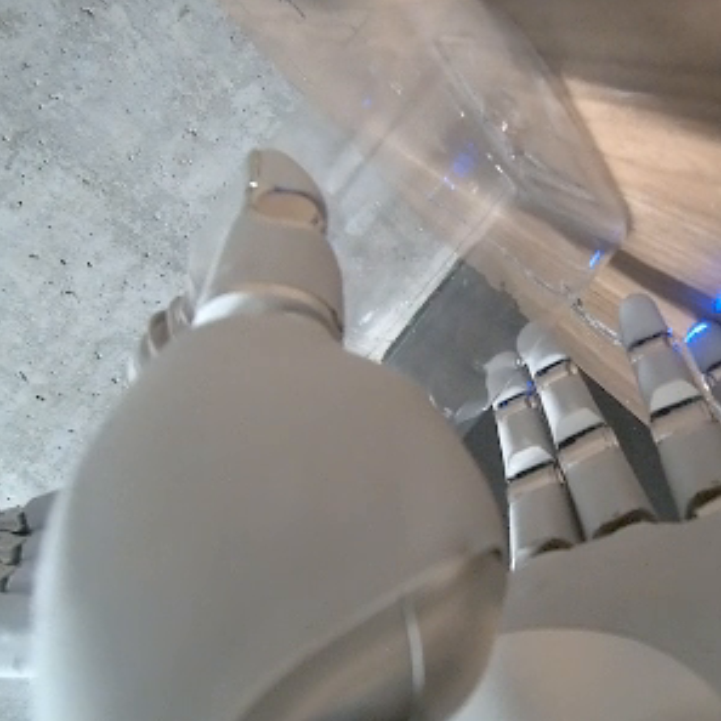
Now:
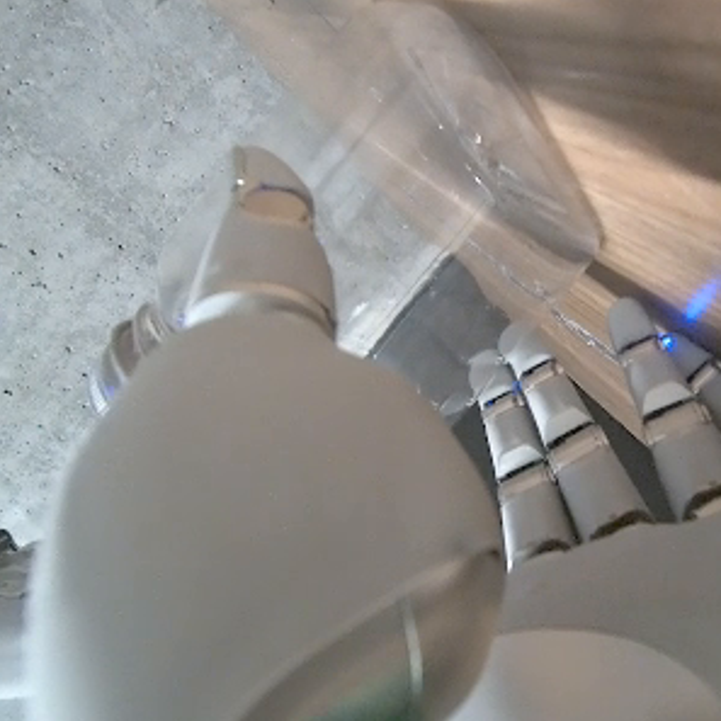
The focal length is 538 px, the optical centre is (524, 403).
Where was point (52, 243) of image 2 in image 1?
[81, 253]
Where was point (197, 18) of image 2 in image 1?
[218, 29]
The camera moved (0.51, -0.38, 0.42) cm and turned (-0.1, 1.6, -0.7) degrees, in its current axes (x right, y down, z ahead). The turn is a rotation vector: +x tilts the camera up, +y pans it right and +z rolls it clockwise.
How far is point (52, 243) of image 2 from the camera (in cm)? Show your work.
In image 1: (81, 253)
Lens distortion: small, but non-square pixels can throw off triangulation
Estimated depth ≈ 85.5 cm
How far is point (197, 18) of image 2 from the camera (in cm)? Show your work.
In image 1: (218, 29)
Lens distortion: small, but non-square pixels can throw off triangulation
Estimated depth ≈ 86.8 cm
